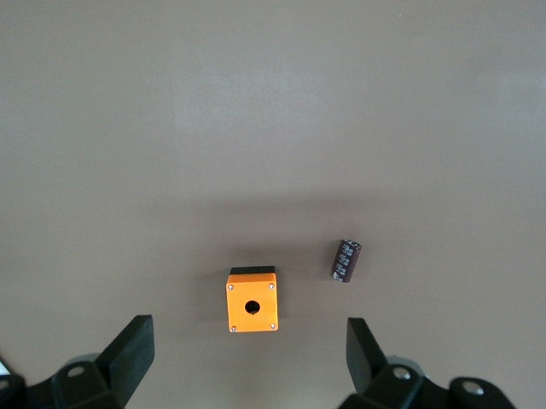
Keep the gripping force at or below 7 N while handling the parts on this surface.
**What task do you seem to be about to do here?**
Picking up small parts

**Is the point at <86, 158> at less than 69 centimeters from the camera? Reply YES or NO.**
YES.

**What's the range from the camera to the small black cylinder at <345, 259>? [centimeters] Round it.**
51 centimeters.

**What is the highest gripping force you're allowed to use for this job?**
The highest gripping force I'm allowed to use is 7 N.

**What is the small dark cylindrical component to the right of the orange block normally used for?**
Storing electric charge, if it's a capacitor

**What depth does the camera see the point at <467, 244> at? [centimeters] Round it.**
53 centimeters.

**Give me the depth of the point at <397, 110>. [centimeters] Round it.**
49 centimeters.

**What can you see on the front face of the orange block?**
It has a dark round hole in the middle and a small screw near each corner.

